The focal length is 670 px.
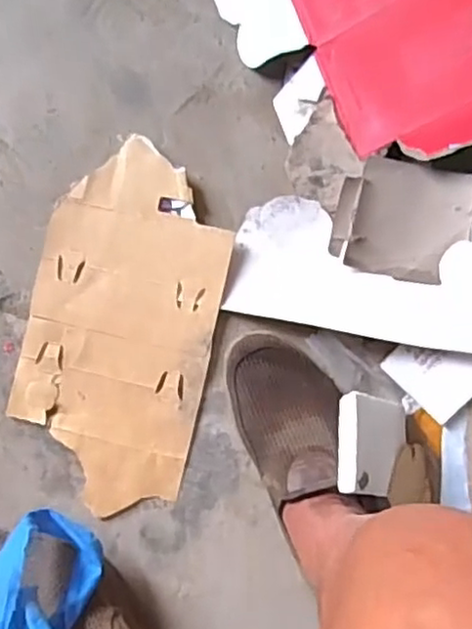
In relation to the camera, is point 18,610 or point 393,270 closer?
point 18,610

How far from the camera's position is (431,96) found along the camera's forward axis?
0.65 metres

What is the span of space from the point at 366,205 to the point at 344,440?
231mm

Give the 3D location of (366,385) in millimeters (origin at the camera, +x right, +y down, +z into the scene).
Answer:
(131, 72, 675)

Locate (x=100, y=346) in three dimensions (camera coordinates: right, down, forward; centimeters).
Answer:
(-13.9, 3.3, 67.6)

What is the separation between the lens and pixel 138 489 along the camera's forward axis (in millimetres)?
662

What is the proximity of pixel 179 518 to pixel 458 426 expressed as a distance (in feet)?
0.94

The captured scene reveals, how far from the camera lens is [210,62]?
0.71 metres

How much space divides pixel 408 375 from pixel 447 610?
0.49 m

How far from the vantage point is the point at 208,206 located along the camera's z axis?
2.252 feet

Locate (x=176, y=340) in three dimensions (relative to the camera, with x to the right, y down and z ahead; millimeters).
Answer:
(-60, 26, 668)

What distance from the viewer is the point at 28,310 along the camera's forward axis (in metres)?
0.69

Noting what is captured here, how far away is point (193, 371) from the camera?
0.67 meters

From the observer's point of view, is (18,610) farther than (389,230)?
No

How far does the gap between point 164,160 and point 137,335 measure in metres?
0.18

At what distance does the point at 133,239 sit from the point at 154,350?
0.12m

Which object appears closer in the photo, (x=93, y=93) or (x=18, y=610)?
(x=18, y=610)

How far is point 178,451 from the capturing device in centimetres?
66.2

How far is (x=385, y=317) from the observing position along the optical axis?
656mm

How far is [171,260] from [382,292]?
21.1 cm

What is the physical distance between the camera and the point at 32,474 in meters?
0.67
